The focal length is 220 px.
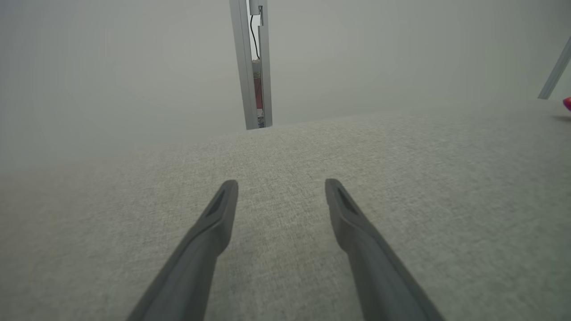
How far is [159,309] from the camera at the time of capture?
0.051 m

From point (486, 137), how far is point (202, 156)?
0.893 feet

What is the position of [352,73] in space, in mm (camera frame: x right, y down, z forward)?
(167, -243, 545)

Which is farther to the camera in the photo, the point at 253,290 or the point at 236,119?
the point at 236,119

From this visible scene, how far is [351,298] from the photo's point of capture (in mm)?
89

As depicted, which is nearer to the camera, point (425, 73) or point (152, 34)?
point (152, 34)

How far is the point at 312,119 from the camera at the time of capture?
59.1cm

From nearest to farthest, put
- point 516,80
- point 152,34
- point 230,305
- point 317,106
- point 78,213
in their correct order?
1. point 230,305
2. point 78,213
3. point 152,34
4. point 317,106
5. point 516,80

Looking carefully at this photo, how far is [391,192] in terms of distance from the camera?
0.141m

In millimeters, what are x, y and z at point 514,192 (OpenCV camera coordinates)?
(149, 14, 136)

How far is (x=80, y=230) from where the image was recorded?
12.6cm

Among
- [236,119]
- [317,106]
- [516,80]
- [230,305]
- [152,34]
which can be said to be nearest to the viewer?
[230,305]

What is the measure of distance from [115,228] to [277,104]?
470 mm

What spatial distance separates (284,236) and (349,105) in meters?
0.550

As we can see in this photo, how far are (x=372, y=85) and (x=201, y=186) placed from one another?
0.559m

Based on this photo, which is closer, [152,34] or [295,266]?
[295,266]

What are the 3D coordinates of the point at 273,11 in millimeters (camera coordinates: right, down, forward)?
(-24, -320, 434)

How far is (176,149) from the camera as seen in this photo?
22.4cm

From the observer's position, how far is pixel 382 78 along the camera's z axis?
57.1cm

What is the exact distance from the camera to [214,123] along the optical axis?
52.0 cm

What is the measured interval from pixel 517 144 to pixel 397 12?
1.487ft

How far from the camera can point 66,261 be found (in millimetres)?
108

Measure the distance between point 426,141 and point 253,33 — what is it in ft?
1.336
